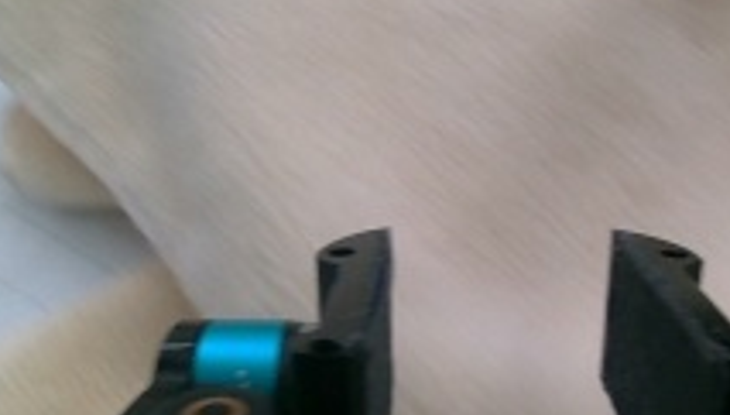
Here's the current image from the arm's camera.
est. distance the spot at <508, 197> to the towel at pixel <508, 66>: 0.039 m
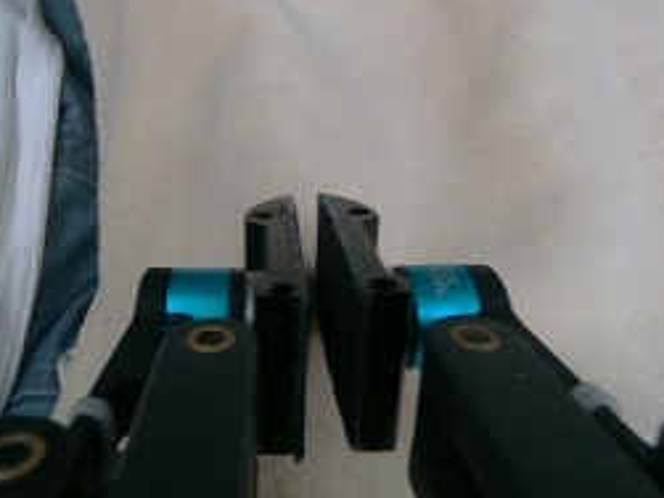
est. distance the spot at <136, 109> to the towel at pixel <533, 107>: 0.129 m
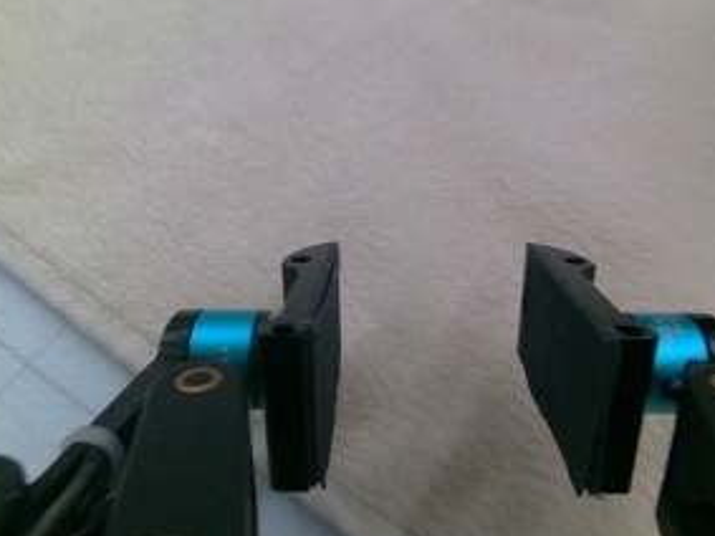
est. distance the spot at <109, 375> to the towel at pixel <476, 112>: 0.116 m
